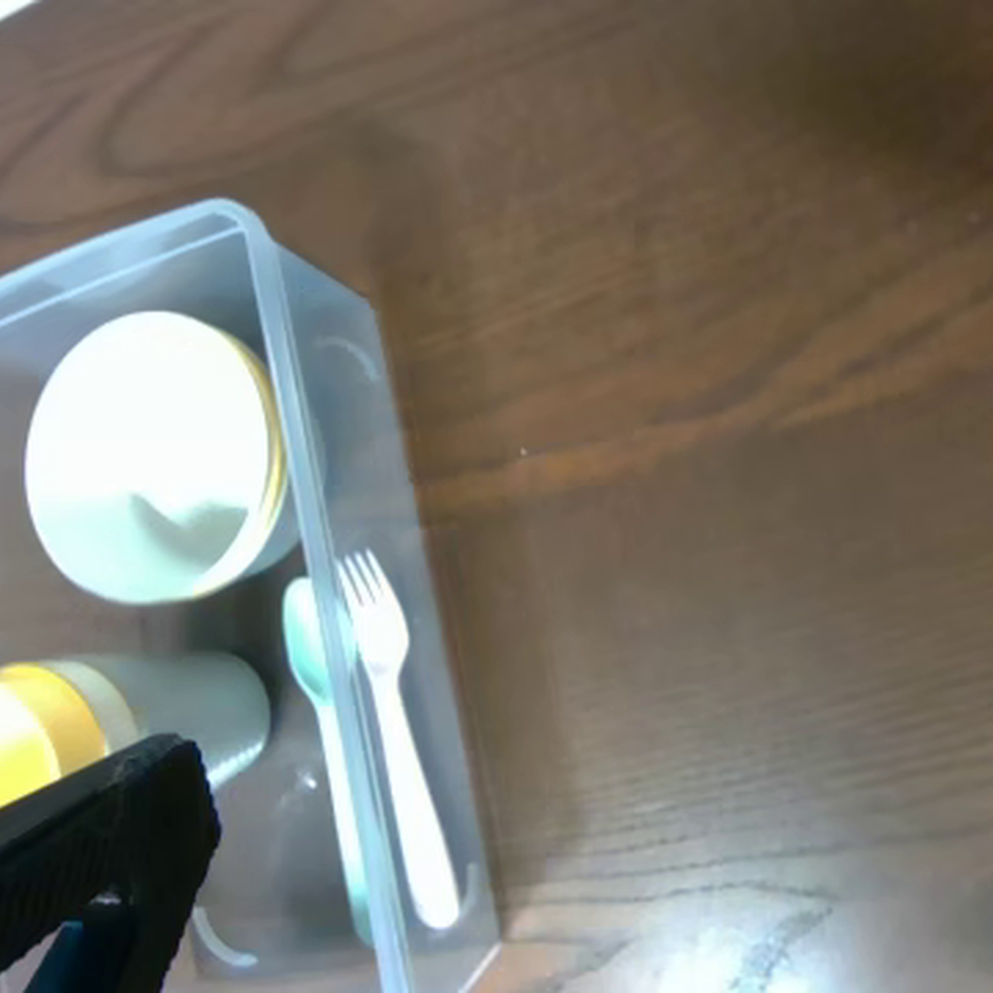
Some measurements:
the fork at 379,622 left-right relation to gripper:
left
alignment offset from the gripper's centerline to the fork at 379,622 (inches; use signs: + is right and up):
[-4.3, -5.6]
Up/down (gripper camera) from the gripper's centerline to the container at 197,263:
up
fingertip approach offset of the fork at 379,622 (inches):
10.2
